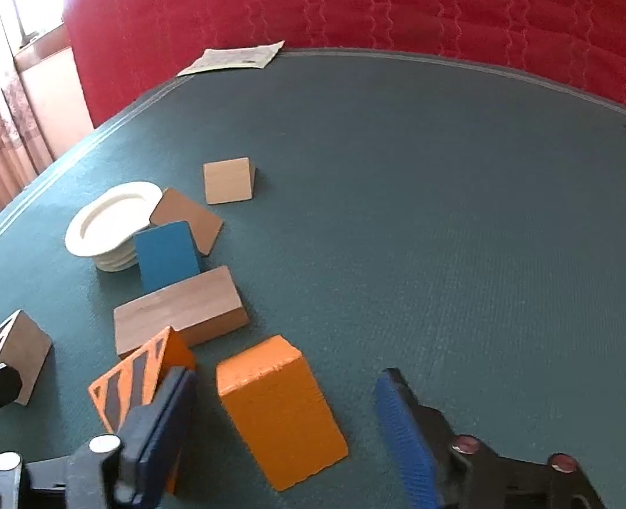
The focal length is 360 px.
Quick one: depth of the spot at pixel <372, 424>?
4.7 inches
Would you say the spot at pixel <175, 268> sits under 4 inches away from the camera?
no
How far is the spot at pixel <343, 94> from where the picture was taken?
13.3 inches
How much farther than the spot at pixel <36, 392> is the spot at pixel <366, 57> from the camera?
11.8 inches
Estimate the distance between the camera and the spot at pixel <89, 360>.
5.7 inches
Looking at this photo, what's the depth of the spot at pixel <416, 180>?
8.7 inches
